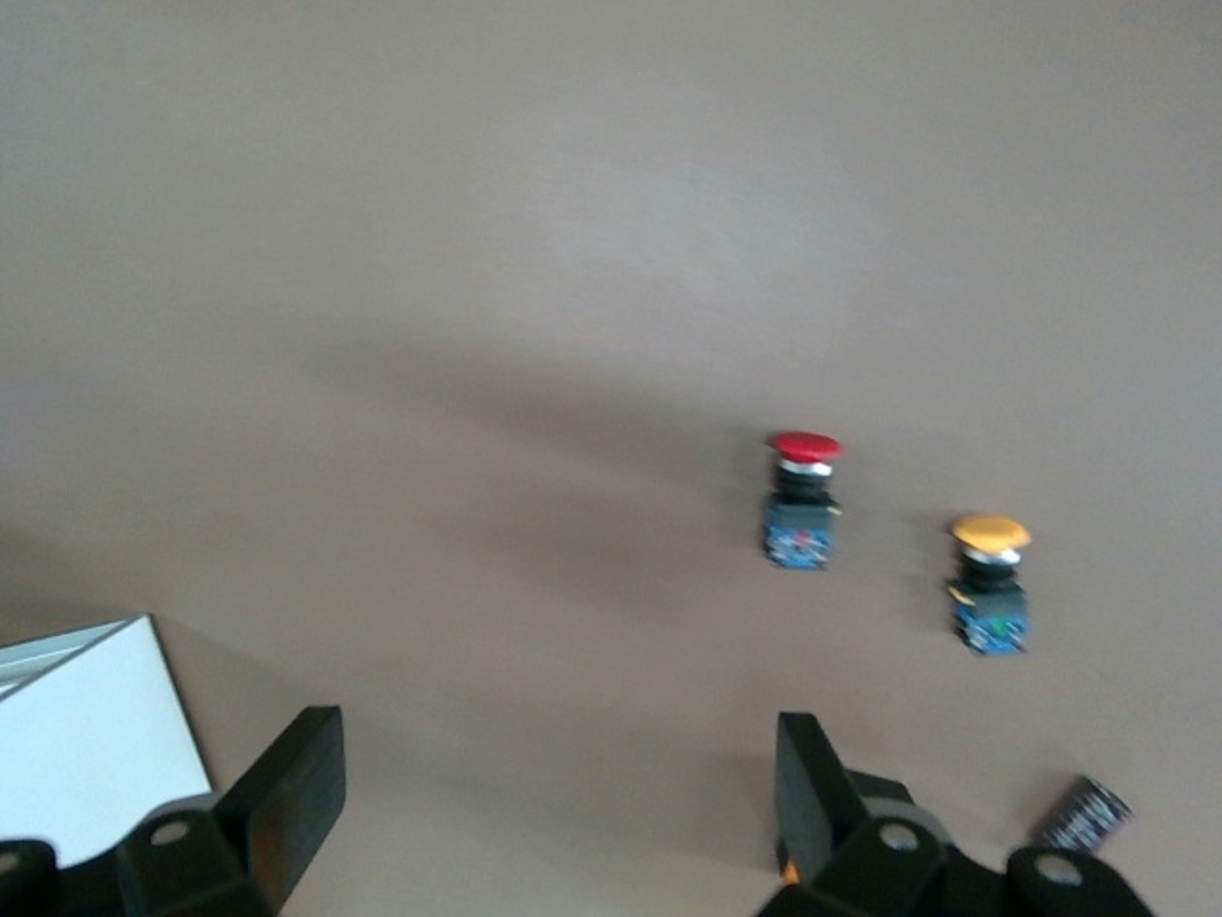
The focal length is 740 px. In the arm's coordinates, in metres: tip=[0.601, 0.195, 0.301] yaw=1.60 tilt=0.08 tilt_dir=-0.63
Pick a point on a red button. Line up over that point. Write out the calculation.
Red button: at (799, 447)
Going straight down, the gripper lands at: (616, 471)
Error right in the picture ≈ 0.107 m
Error up in the picture ≈ 0.018 m
Picture right, in the arm's axes = (cos(yaw), sin(yaw)) = (cos(1.60), sin(1.60)) = (-0.029, 1.000)
Picture up, in the arm's axes = (-sin(yaw), cos(yaw)) = (-1.000, -0.029)
Move = error right × picture right + error up × picture up = 0.107 × (-0.029, 1.000) + 0.018 × (-1.000, -0.029) = (-0.021, 0.106) m
New position = tip + move = (0.601, 0.195) + (-0.021, 0.106) = (0.580, 0.301) m
Distance to move = √((-0.021)² + 0.106²) = 0.108 m
Lined up before the move (within 0.02 m)? 0.108 ≥ 0.02, so no
